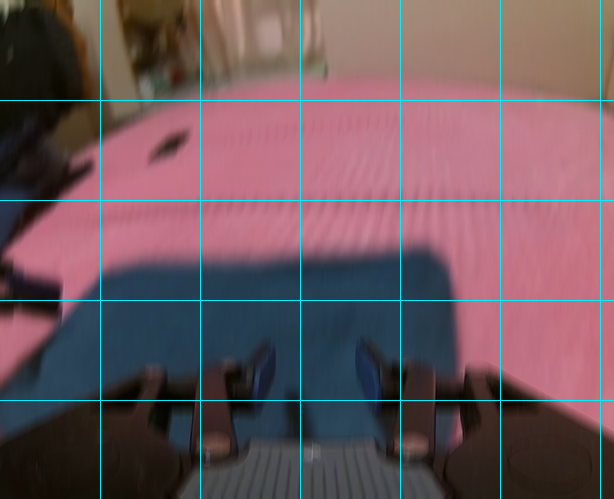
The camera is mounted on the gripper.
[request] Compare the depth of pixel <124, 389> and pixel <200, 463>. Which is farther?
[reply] Pixel <124, 389>
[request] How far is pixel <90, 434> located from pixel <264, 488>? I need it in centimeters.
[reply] 4 cm
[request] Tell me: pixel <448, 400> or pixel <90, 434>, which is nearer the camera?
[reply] Pixel <90, 434>
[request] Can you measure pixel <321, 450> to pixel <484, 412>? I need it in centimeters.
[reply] 4 cm
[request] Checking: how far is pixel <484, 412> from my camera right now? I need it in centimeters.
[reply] 6 cm
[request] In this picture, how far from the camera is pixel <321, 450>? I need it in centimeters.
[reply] 5 cm
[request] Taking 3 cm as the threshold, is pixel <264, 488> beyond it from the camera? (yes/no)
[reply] Yes
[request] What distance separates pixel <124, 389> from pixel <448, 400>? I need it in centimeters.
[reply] 9 cm
